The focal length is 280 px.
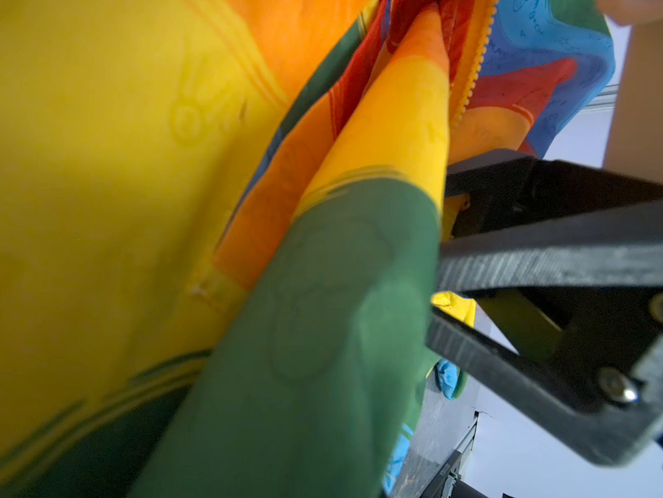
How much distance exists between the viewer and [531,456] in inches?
23.99

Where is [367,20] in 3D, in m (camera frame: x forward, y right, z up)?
(0.084, 0.011, 0.064)

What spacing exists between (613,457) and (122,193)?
121 mm

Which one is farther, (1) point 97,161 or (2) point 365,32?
(2) point 365,32

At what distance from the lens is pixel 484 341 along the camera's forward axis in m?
0.080

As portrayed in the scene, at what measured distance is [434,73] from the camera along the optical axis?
0.082 meters

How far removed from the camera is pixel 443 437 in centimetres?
37.7

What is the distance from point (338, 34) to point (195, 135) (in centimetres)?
4.8

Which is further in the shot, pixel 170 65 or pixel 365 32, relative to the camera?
pixel 365 32

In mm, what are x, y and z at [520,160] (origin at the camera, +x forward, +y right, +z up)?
(114, 74, 33)

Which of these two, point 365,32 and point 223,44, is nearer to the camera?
point 223,44

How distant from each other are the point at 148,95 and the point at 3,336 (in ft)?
0.146

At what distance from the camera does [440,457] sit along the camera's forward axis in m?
0.383

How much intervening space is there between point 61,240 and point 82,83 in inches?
0.95

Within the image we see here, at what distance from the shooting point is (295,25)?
6.1 centimetres

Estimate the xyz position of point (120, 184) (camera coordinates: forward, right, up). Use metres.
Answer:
(0.047, -0.037, 0.010)

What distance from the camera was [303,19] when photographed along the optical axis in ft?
0.205

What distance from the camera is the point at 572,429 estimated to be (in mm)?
71

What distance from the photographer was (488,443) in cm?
65.5

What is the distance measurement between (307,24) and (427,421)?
341 millimetres

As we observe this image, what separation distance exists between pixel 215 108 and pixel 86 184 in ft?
0.083
